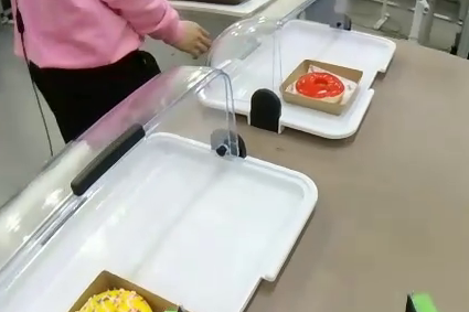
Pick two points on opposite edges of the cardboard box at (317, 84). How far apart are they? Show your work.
Real size ≈ 14.0 cm
Edge pixels: (288, 77), (355, 94)
Size in the image = sqrt((355 - 288)^2 + (94 - 77)^2) = 69 px
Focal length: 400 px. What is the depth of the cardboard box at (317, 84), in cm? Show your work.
Depth = focal length * real size / size in the image = 400 * 14.0 / 69 = 81.2 cm
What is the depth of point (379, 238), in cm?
52.8
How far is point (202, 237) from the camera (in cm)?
51.2
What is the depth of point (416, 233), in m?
0.54
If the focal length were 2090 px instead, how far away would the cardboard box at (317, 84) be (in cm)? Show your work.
Depth = focal length * real size / size in the image = 2090 * 14.0 / 69 = 424.1 cm
